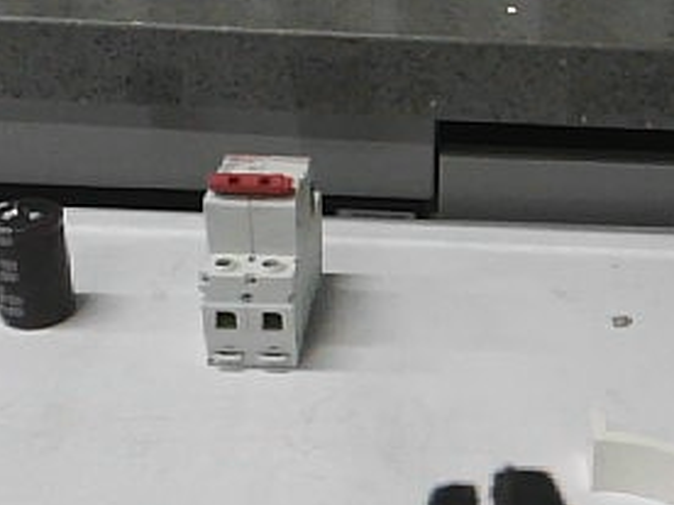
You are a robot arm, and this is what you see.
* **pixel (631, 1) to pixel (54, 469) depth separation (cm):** 15.9
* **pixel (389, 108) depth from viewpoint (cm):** 55.4
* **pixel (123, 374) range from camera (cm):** 48.1
